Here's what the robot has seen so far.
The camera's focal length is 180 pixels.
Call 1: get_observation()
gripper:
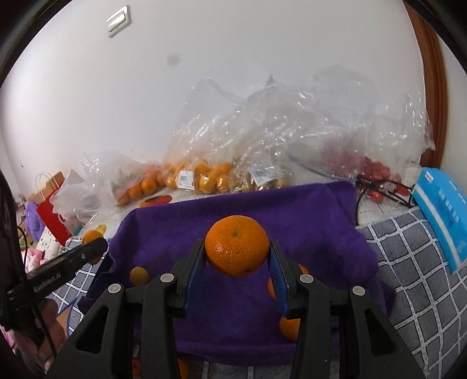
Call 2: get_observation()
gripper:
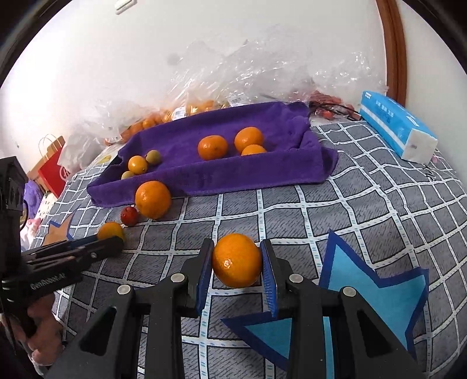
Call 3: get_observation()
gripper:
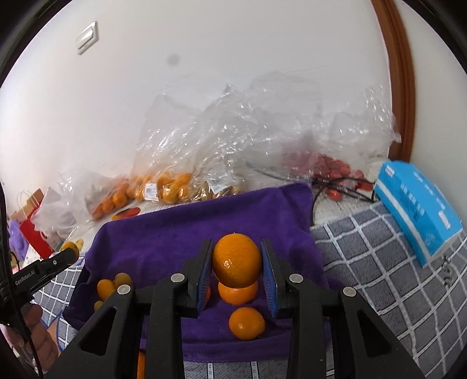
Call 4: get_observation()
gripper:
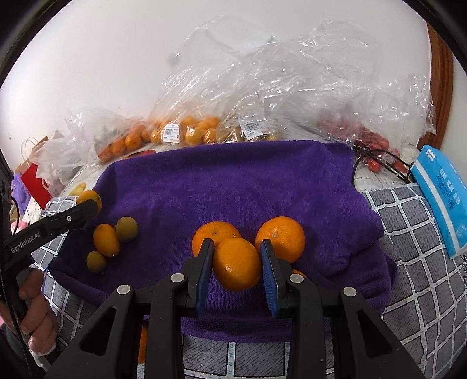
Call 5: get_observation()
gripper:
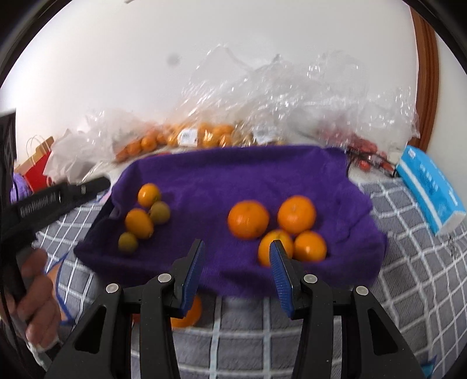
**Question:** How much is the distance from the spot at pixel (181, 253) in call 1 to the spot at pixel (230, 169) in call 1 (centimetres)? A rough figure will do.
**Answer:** A string stretched from the spot at pixel (181, 253) in call 1 to the spot at pixel (230, 169) in call 1 would measure 19 centimetres.

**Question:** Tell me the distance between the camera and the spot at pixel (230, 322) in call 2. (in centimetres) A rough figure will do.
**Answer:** Relative to the camera, the spot at pixel (230, 322) in call 2 sits at a depth of 10 centimetres.

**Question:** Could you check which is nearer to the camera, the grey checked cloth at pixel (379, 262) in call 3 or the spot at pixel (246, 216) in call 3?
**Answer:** Looking at the grey checked cloth at pixel (379, 262) in call 3 and the spot at pixel (246, 216) in call 3, the camera sits closer to the grey checked cloth at pixel (379, 262) in call 3.

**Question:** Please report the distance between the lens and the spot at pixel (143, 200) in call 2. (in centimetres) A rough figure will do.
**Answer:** Judging by eye, the spot at pixel (143, 200) in call 2 is 17 centimetres from the camera.

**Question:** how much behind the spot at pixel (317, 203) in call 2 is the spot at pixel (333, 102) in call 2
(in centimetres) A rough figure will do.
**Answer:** The camera's distance to the spot at pixel (333, 102) in call 2 is greater than its distance to the spot at pixel (317, 203) in call 2 by 15 centimetres.

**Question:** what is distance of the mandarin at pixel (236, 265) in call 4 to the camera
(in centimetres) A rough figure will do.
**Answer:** The camera is separated from the mandarin at pixel (236, 265) in call 4 by 10 centimetres.

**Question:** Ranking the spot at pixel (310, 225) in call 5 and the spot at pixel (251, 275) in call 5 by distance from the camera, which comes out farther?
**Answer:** Of the spot at pixel (310, 225) in call 5 and the spot at pixel (251, 275) in call 5, the more distant from the viewpoint is the spot at pixel (310, 225) in call 5.

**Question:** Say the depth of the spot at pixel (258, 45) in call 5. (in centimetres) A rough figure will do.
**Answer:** The spot at pixel (258, 45) in call 5 lies at roughly 29 centimetres from the camera.

